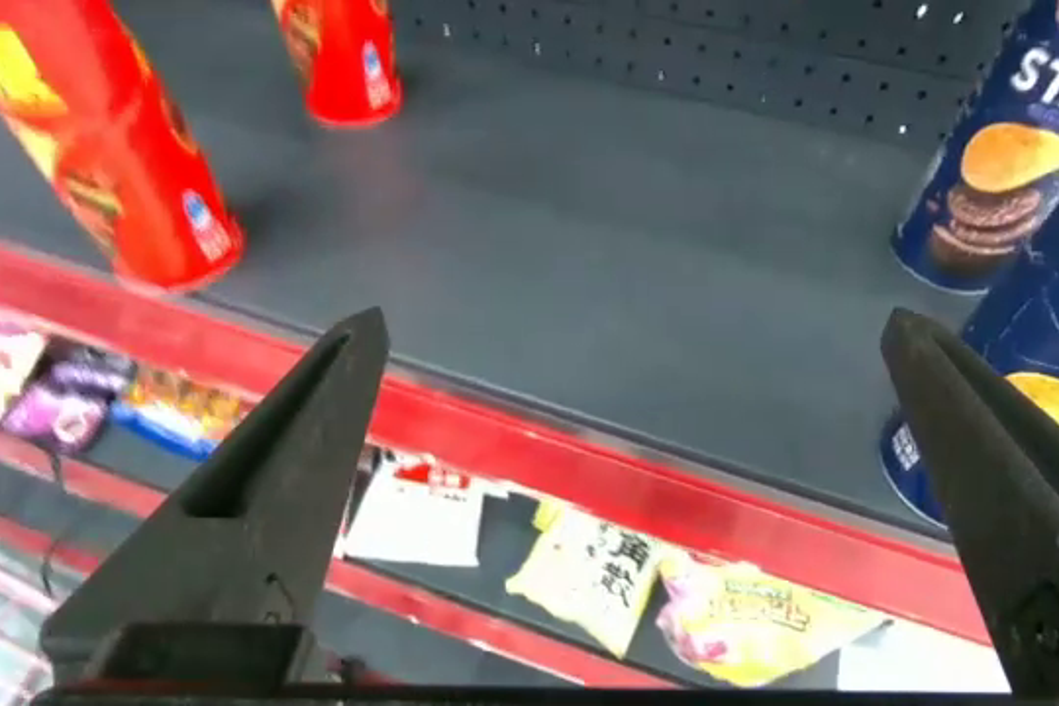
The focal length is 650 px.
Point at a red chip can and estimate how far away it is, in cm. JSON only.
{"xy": [59, 67], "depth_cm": 23.3}
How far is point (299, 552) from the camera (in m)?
0.090
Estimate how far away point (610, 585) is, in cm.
64.8
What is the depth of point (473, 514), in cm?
67.9
